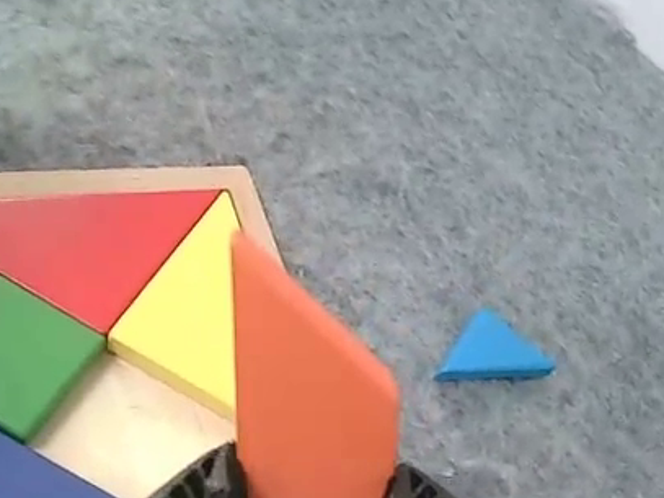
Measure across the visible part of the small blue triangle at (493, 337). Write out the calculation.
Physical size ≈ 2.6 cm
Endpoints: (493, 310), (495, 379)
Size in pixels = √((495 - 493)² + (379 - 310)²) = 69 px
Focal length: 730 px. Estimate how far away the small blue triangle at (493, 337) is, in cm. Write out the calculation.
Depth = focal length × physical size / size in pixels = 730 × 2.6 / 69 = 27.5 cm
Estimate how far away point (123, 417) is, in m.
0.21
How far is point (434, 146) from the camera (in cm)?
31.4
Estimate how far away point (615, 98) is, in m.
0.38
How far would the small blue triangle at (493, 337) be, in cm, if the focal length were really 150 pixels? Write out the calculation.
Depth = focal length × physical size / size in pixels = 150 × 2.6 / 69 = 5.7 cm
